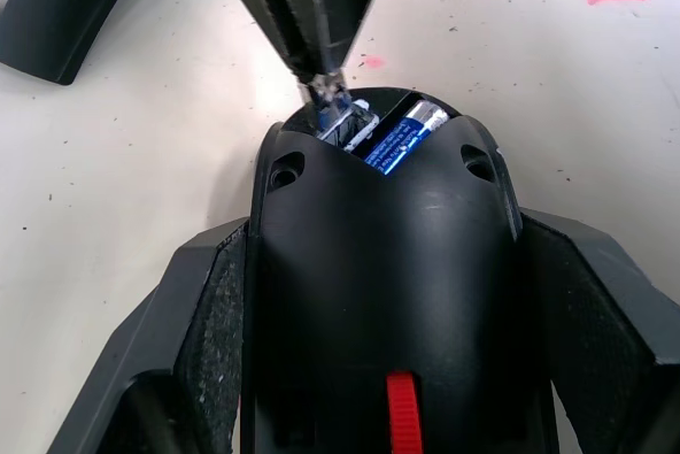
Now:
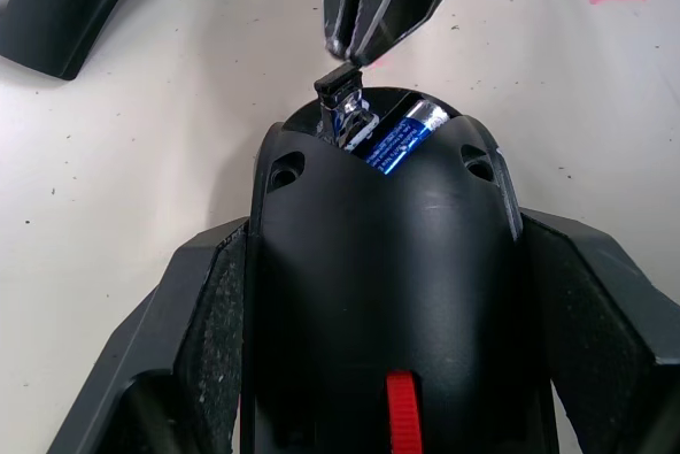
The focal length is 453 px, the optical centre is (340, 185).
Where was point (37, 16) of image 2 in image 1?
[33, 21]
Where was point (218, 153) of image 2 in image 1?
[216, 157]
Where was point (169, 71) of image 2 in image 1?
[166, 75]
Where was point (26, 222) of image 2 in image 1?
[24, 228]
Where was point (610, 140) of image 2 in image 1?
[610, 141]
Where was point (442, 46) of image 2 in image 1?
[440, 47]
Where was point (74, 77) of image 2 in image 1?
[70, 82]
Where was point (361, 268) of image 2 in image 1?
[359, 273]
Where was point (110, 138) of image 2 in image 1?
[108, 143]
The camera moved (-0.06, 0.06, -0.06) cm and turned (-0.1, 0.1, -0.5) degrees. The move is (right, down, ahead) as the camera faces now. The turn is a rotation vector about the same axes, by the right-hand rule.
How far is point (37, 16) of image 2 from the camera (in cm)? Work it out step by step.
In image 1: (33, 21)
Lens distortion: small
Corrected for the turn = (33, 21) rotated by (0.1, -0.1, 0.5) degrees = (33, 17)
Shift in x = 33 - 37 = -4 px, too small to triangulate
Depth by eye ~ 13.9 cm
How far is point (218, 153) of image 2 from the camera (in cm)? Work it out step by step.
In image 1: (216, 157)
Lens distortion: small
Corrected for the turn = (216, 157) rotated by (0.1, -0.1, 0.5) degrees = (215, 155)
Shift in x = 215 - 218 = -3 px, too small to triangulate
Depth by eye ~ 12.6 cm
